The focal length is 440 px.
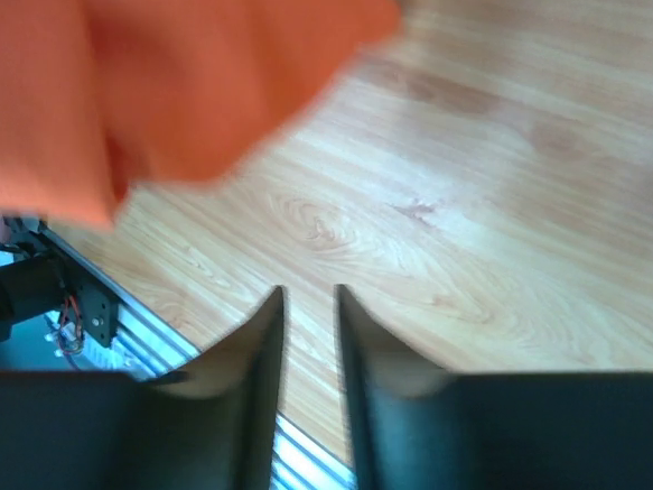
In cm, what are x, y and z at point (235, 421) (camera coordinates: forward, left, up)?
(6.9, 1.5, -2.8)

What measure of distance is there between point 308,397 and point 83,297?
286 millimetres

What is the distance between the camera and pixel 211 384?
0.070 m

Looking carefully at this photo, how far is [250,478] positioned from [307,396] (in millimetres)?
254

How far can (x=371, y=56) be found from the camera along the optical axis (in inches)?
9.11

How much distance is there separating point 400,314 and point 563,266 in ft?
0.310

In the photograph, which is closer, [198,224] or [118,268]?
[198,224]

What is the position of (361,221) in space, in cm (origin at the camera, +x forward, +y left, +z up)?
(26.3, -2.1, 1.4)

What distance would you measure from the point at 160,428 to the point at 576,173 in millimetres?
205

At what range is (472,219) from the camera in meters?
0.226

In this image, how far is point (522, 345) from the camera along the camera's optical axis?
230 millimetres

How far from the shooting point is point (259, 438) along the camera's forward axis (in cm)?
9.5

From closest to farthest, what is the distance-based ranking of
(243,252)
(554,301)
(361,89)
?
(554,301)
(361,89)
(243,252)

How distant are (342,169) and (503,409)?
235mm

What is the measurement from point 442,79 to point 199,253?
9.03 inches

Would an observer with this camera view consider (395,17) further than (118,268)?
No

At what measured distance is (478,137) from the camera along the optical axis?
21.4 cm

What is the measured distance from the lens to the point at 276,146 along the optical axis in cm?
28.1

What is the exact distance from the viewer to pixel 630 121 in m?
0.180

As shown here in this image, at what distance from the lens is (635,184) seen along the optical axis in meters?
0.185

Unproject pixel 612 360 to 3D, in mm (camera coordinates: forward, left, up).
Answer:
(209, -136, -55)

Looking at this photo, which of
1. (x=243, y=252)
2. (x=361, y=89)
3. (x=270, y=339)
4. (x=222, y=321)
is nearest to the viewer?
(x=270, y=339)
